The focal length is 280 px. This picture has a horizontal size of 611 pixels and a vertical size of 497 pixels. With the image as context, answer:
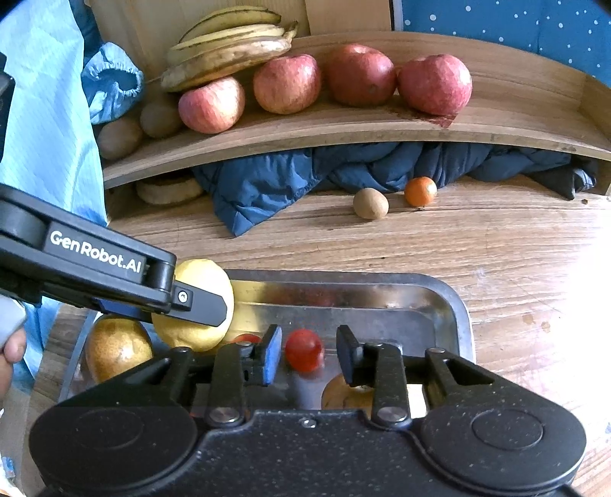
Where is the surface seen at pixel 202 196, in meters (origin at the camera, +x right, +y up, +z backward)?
(-0.124, 0.077, -0.309)

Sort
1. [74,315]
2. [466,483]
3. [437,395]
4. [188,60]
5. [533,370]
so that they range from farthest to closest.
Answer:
[74,315] → [188,60] → [533,370] → [437,395] → [466,483]

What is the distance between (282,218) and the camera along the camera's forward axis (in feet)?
0.868

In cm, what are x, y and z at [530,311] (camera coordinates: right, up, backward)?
(16.8, -3.7, -16.5)

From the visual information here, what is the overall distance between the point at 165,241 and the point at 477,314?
0.965ft

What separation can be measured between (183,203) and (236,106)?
5.21 inches

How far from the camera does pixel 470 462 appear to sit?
0.037m

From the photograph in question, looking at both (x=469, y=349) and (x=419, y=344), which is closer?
(x=469, y=349)

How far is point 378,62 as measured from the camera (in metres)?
0.203

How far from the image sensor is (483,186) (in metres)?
0.253

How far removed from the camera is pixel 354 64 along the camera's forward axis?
0.206 m

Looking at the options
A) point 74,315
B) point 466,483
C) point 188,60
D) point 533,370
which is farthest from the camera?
point 74,315

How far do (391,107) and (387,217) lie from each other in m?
0.111

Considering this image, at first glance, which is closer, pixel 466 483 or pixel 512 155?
pixel 466 483

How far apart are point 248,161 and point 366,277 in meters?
0.149

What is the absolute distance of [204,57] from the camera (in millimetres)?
188

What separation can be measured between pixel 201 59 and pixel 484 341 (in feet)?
1.034

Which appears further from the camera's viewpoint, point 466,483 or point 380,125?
point 380,125

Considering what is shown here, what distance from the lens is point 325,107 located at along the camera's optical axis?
254mm

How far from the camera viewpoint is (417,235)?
0.227 meters

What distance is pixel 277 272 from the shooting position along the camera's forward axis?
207 mm

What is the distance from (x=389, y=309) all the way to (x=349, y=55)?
8.72 inches

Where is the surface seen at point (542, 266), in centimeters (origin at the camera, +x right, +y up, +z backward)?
(20.1, -0.3, -18.4)
